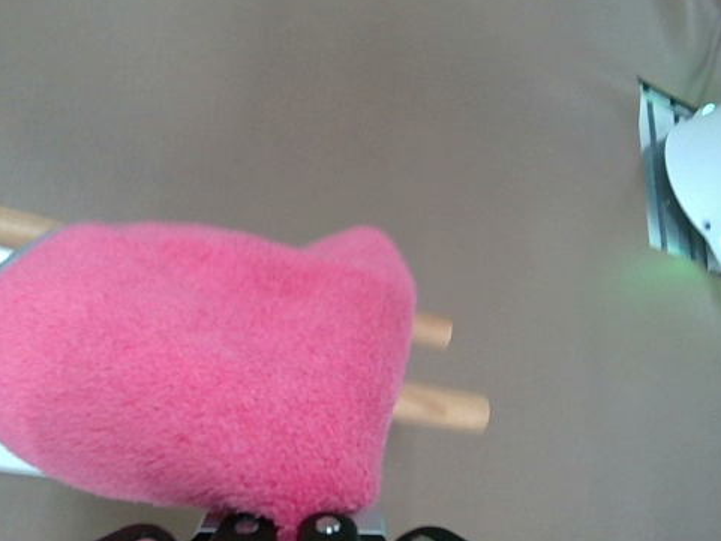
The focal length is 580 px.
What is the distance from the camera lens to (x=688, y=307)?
0.498m

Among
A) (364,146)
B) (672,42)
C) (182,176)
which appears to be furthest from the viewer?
(672,42)

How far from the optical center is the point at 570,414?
0.407 metres

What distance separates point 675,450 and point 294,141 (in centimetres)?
35.7

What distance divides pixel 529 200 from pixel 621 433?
0.184 meters

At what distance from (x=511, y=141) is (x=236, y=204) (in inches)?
9.43

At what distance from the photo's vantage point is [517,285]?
0.424 metres

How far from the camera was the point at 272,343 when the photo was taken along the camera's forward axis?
158mm

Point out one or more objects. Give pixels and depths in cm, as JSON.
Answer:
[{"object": "towel", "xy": [185, 358], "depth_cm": 14.9}, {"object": "rack", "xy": [438, 397], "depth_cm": 22.3}]

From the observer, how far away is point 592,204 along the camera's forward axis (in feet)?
1.601

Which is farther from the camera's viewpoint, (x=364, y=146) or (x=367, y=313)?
(x=364, y=146)

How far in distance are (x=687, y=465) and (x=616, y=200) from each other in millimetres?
216

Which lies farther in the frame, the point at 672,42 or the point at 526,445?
the point at 672,42

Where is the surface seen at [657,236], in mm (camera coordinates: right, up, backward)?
(257, 30, -511)

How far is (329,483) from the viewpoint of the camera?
0.133 m

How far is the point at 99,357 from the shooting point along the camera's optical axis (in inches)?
5.74

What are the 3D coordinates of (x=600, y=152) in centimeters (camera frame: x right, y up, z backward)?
(21.0, 10.4, -51.4)

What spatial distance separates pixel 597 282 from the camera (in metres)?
0.459
